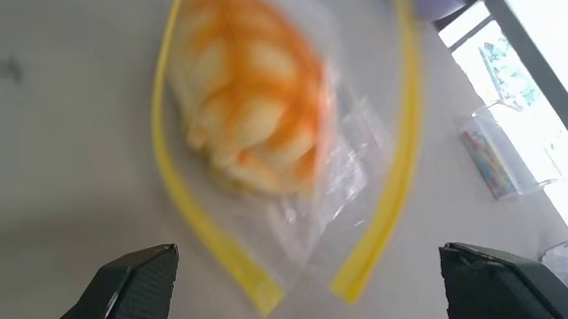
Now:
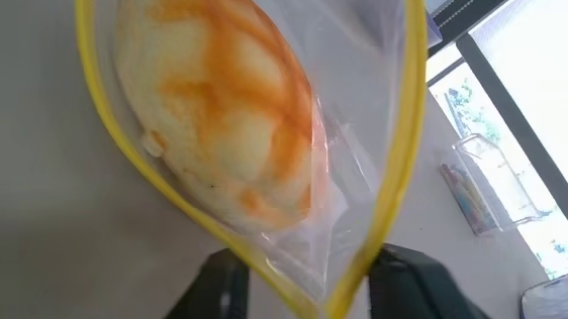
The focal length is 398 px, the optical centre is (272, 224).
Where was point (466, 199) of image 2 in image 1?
[487, 165]
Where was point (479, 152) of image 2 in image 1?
[501, 118]
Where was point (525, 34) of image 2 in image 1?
out of view
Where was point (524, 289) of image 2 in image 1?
[544, 249]
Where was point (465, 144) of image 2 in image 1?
[487, 111]
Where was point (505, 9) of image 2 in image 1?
out of view
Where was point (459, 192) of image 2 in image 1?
[480, 158]
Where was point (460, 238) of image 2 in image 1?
[479, 203]
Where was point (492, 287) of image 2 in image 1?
[511, 247]
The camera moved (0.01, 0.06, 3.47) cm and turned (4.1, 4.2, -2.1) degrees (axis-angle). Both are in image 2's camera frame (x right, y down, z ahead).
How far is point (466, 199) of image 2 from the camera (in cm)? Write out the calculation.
Match in image 1: (487, 165)
Lens distortion: small
Without the rotation = (487, 165) rotated by (-4.1, -4.2, 2.1) degrees = (451, 202)
Shift in x = 451 − 466 = -15 px
Pixels from centre = 451 − 272 = 179 px
Depth = (focal length × move right − pixels from centre × move ahead) / shift = (398 × 0.01 − 179 × 3.47) / (-15) = (3.98 − 621.13) / (-15) = -617.15 / (-15) = 41.1 cm
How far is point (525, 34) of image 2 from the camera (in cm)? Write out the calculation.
Match in image 1: out of view, so can't triangulate
Depth ≈ 80.1 cm
